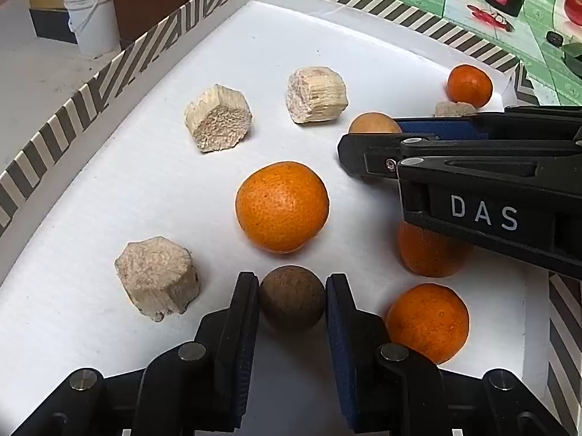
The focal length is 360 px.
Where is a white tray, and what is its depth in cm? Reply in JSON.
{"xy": [27, 299], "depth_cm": 10.9}
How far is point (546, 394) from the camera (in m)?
0.100
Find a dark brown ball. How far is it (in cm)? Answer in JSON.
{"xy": [293, 299], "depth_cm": 11.4}
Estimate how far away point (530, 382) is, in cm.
11.2
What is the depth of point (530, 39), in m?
0.355
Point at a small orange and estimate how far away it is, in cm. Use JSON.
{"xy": [283, 204], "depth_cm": 12.0}
